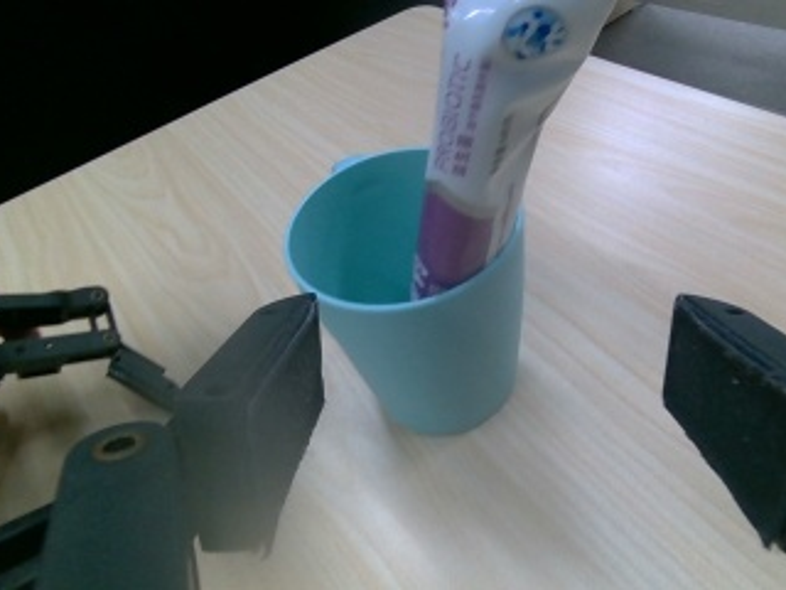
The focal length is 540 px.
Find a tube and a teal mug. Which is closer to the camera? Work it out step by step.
Tube: at (517, 43), depth ≈ 10.2 cm
Teal mug: at (431, 347), depth ≈ 18.0 cm
Compare the depths: 10.2 < 18.0
Answer: tube
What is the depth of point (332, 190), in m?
0.22
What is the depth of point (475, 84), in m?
0.11
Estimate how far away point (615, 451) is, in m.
0.23
